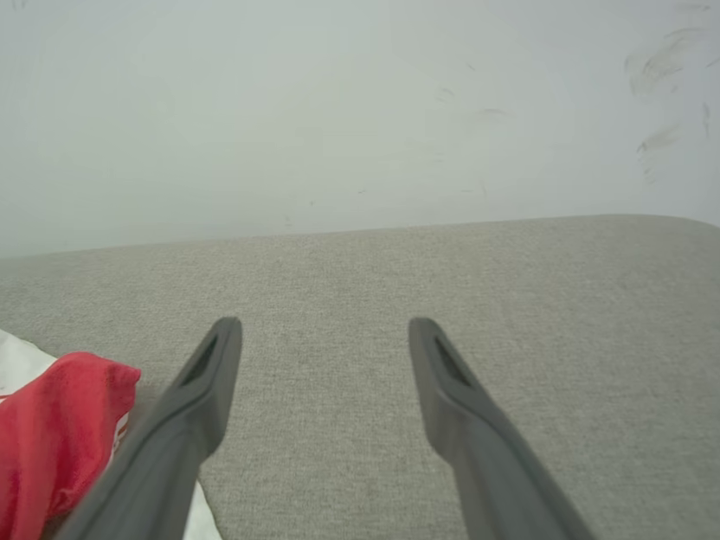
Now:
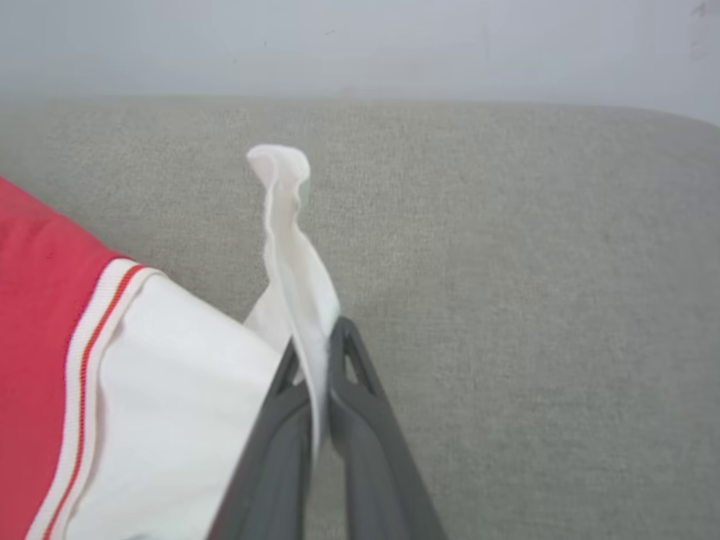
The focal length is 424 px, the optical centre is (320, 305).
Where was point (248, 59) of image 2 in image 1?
[300, 216]
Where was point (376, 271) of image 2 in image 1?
[447, 321]
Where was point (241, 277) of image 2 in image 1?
[339, 333]
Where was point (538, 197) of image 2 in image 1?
[560, 267]
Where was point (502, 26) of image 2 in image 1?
[494, 176]
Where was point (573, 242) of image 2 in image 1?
[598, 291]
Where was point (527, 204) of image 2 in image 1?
[553, 272]
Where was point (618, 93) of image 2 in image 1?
[596, 215]
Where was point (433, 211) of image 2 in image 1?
[480, 281]
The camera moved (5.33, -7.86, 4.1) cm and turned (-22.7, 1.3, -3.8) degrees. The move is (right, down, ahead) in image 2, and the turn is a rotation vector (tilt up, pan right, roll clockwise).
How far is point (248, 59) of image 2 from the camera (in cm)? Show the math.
Same point in image 1: (300, 216)
Lens distortion: small
With the camera's turn undone = (300, 216) rotated by (22.7, -1.3, 3.8) degrees = (299, 11)
Shift in x = 299 - 248 = 51 px
Pixels from centre = 299 - 320 = -21 px
Depth = (focal length * move right - pixels from centre * move ahead) / shift = (424 * 5.33 - (-21) * 4.1) / 51 = (2259.92 - (-86.1)) / 51 = 2346.02 / 51 = 46.0 cm
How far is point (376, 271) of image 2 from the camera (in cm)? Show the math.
Same point in image 1: (447, 321)
Lens distortion: small
With the camera's turn undone = (447, 321) rotated by (22.7, -1.3, 3.8) degrees = (448, 156)
Shift in y = 156 - 271 = -115 px
Pixels from centre = 156 - 305 = -149 px
Depth = (focal length * move down - pixels from centre * move ahead) / shift = (424 * (-7.86) - (-149) * 4.1) / (-115) = (-3332.64 - (-610.9)) / (-115) = -2721.74 / (-115) = 23.7 cm
